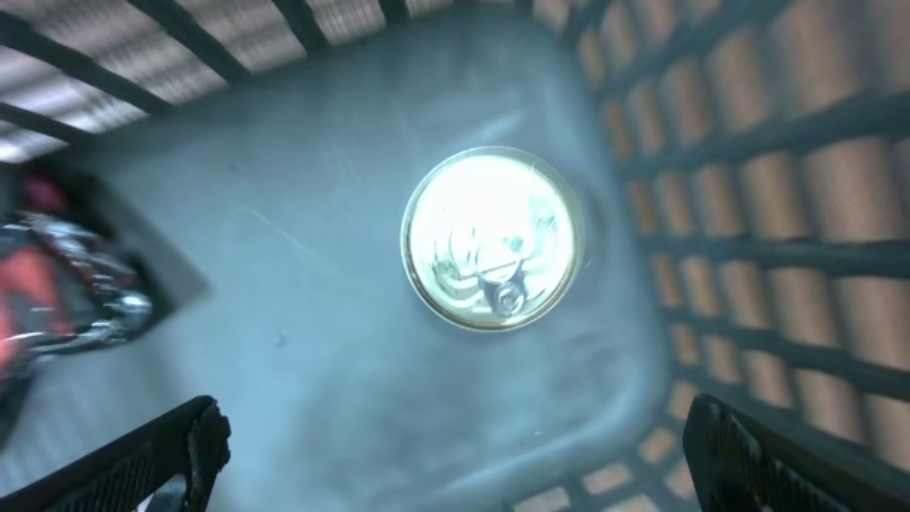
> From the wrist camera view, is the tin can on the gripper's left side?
no
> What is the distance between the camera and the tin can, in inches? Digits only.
7
